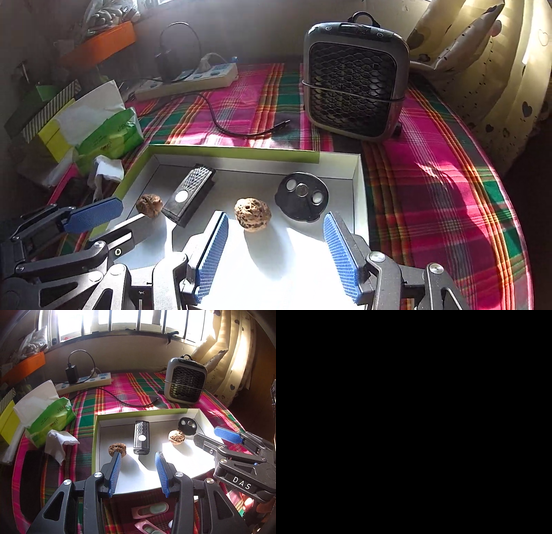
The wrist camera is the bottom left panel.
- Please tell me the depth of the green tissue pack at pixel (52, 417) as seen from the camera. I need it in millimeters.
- 185 mm.
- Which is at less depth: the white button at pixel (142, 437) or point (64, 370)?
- The white button at pixel (142, 437).
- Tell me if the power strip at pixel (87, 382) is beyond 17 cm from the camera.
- Yes.
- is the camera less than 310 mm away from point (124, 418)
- Yes.
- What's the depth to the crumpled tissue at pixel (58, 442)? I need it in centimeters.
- 15.0 cm.
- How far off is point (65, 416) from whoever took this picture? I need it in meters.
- 0.197 m.
